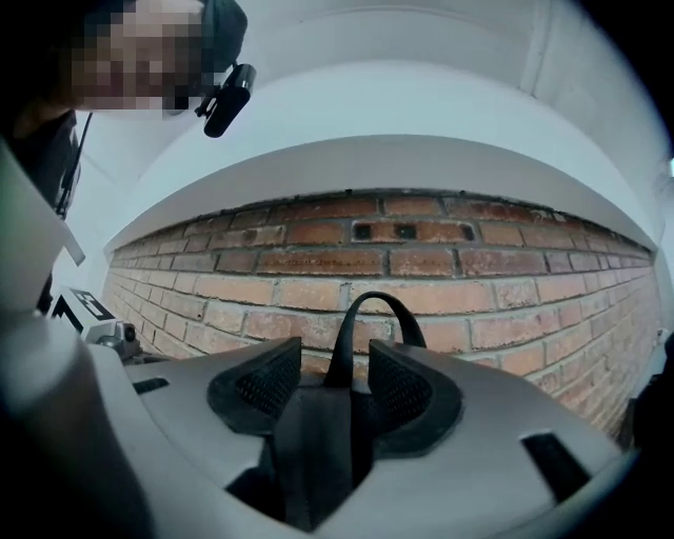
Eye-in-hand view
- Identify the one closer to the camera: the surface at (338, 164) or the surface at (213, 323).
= surface at (338, 164)
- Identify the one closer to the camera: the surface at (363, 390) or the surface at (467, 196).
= surface at (363, 390)
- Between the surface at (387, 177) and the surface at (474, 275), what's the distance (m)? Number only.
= 0.209
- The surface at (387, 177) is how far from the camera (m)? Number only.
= 0.223
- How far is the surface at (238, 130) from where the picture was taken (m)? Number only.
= 0.232
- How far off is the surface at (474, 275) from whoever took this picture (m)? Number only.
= 0.207
